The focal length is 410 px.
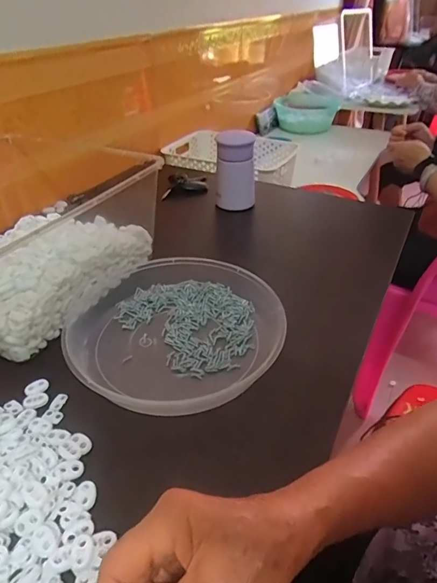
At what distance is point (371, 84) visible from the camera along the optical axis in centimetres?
208.5

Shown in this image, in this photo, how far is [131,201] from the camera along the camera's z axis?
1.965ft

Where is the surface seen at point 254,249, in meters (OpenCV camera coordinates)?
(0.072, -0.084, 0.826)

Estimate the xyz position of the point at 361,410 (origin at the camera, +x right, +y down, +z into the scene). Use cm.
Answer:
(43.8, 36.4, 124.7)

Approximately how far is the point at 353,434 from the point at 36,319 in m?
1.078

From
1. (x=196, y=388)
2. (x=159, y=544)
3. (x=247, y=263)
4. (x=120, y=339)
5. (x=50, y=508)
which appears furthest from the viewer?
(x=247, y=263)

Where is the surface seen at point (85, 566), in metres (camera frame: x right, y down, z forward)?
(-0.090, 0.186, 0.276)

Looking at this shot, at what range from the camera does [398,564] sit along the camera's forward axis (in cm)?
41.4

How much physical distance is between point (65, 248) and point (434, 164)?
883mm

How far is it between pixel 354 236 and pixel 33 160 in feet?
1.985

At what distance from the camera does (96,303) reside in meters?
0.519

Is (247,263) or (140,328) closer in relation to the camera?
(140,328)

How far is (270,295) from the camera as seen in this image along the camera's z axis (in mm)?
486

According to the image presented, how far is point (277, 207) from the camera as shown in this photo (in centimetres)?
77.7

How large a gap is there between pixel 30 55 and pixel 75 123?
144 mm

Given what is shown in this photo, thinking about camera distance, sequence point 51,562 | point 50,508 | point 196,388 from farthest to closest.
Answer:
point 196,388 → point 50,508 → point 51,562

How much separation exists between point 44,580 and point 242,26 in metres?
1.500

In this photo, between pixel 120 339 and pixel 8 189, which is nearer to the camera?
pixel 120 339

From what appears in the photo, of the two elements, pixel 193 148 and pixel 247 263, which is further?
pixel 193 148

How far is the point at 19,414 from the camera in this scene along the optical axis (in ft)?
1.254

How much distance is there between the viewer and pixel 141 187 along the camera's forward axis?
57.7cm

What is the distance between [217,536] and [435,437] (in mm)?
185

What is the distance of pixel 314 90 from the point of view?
5.743ft
